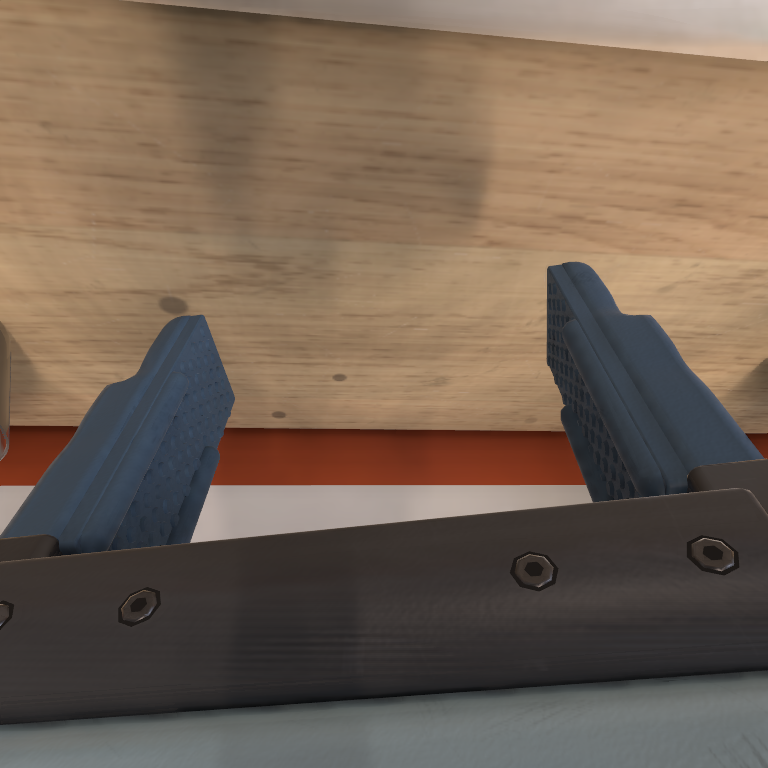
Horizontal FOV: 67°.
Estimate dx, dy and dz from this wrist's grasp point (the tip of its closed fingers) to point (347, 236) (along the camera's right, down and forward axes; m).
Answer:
(-0.013, -0.046, 0.074)

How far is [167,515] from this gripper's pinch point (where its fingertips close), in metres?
0.068

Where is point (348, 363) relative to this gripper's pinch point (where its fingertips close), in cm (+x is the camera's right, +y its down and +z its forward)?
(-1.7, 0.2, 14.9)

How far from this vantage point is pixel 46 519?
3.62 inches

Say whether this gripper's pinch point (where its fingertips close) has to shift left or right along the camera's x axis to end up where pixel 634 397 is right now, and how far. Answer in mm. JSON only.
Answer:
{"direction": "right", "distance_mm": 43}

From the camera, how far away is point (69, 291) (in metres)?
0.246

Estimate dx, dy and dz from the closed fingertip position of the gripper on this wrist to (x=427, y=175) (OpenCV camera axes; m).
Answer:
(0.017, -0.062, 0.052)

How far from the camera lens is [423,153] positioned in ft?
0.647

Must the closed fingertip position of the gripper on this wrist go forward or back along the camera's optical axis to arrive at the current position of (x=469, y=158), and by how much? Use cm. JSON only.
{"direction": "forward", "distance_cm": 4.7}

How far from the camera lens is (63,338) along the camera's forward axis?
273 millimetres

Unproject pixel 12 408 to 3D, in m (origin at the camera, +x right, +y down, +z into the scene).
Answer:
(-0.209, 0.014, 0.324)

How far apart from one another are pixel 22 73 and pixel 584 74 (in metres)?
0.167

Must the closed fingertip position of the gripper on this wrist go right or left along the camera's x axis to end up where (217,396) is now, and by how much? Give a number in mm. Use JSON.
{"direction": "left", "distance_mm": 42}

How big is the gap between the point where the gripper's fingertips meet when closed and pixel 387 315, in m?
0.119

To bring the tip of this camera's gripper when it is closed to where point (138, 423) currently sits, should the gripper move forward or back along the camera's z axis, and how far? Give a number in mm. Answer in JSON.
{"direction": "back", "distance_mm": 41}

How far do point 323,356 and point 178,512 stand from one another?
0.179 meters

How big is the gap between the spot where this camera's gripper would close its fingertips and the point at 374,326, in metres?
0.125

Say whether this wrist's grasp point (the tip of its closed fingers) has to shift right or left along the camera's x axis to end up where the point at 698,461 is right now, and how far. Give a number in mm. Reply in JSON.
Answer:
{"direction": "right", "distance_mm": 45}

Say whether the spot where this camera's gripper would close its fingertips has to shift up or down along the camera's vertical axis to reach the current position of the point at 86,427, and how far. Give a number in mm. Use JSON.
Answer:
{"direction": "down", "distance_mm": 21}

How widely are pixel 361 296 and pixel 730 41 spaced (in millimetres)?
155
